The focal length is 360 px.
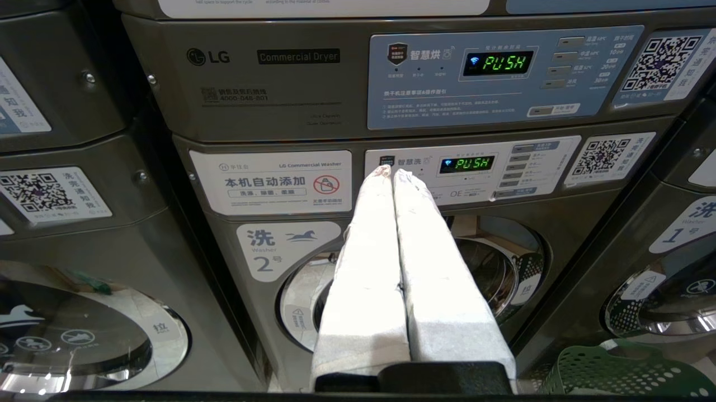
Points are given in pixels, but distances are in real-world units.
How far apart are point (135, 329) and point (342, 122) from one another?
0.627m

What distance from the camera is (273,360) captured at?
0.926 metres

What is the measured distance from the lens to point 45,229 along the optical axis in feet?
1.583

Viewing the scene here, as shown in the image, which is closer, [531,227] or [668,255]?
[531,227]

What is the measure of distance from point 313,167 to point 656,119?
444 mm

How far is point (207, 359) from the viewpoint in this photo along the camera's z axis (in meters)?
0.850

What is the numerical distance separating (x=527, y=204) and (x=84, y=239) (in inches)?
25.08

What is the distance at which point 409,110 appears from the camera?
15.57 inches

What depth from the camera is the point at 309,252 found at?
1.854ft

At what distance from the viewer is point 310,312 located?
2.347 feet

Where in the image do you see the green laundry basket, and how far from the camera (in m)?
[615,372], 1.002 m

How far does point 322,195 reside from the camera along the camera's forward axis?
478 millimetres

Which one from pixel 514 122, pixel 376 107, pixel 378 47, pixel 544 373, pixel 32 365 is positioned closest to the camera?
pixel 378 47

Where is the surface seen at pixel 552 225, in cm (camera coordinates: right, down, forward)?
(32.4, 3.3, 60.8)

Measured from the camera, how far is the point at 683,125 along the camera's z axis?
0.529 metres

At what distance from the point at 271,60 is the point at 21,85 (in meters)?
0.241

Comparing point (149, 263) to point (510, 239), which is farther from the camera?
point (510, 239)

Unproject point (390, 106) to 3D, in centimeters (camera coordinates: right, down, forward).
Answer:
(3.5, -10.5, 38.9)
